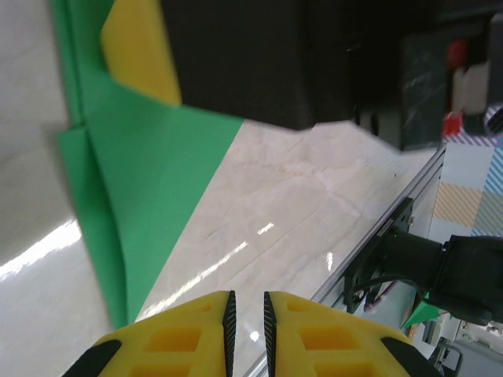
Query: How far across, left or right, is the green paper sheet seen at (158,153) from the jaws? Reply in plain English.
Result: The lateral move that lines the hand up with the green paper sheet seen at (158,153) is 3.7 cm left.
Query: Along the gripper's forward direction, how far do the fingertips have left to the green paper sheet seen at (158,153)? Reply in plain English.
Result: Depth-wise, along the approach, the green paper sheet seen at (158,153) lies in front of the fingers by 5.3 cm.
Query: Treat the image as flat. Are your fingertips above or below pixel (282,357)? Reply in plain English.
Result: In the image, the fingertips are above pixel (282,357).
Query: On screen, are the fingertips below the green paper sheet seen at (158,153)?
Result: Yes.
